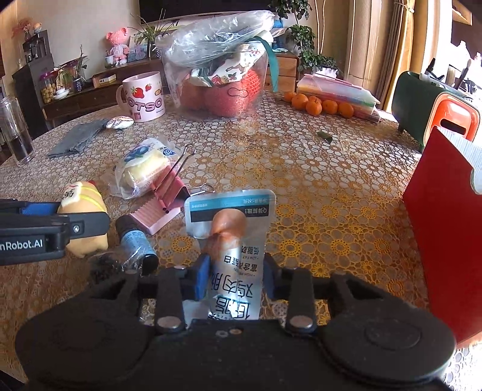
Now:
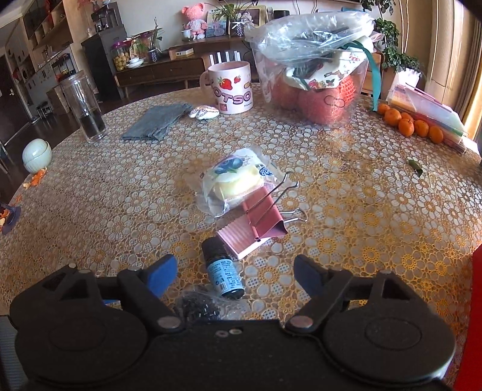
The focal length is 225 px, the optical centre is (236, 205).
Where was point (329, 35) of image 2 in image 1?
[230, 34]
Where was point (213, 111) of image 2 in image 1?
[127, 120]
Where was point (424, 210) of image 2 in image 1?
[339, 168]
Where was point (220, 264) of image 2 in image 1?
[132, 235]
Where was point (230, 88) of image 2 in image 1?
[142, 96]
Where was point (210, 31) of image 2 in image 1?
[132, 55]
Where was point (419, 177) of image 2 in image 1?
[329, 144]
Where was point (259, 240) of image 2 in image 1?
[167, 211]
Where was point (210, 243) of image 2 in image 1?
[121, 220]
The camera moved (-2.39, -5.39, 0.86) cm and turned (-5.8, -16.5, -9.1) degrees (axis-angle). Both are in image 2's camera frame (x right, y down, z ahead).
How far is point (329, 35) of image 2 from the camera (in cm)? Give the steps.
Match in image 1: (230, 34)
Lens distortion: too large to triangulate
Depth ~ 26.4 cm
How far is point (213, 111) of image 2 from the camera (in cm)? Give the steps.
Match in image 1: (127, 120)
Lens distortion: too large to triangulate
Depth ~ 39.6 cm
